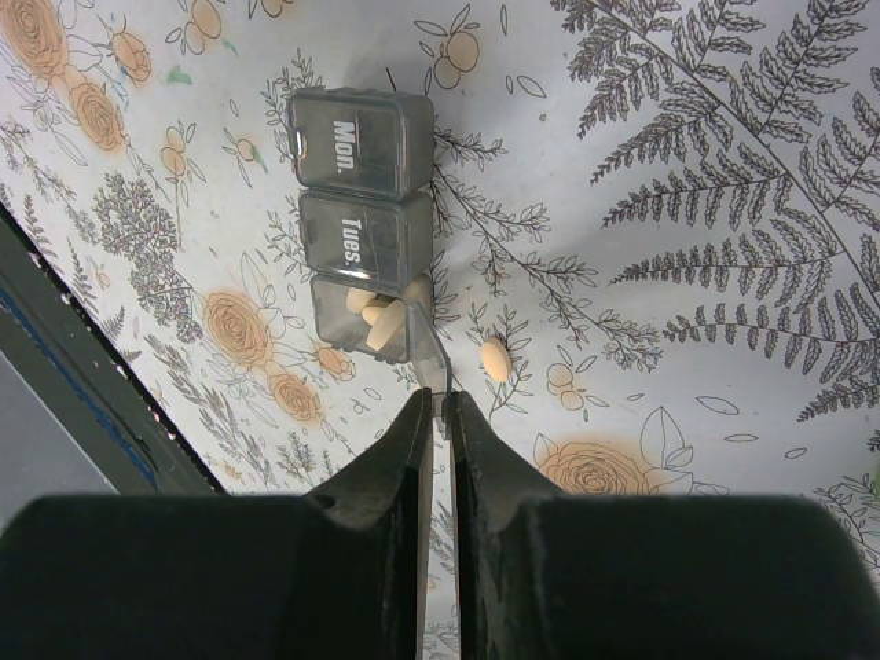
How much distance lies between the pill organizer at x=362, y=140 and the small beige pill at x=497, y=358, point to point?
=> 8.4 centimetres.
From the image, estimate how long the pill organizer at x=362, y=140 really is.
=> 4.1 centimetres.
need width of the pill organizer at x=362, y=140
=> 2.8 centimetres.
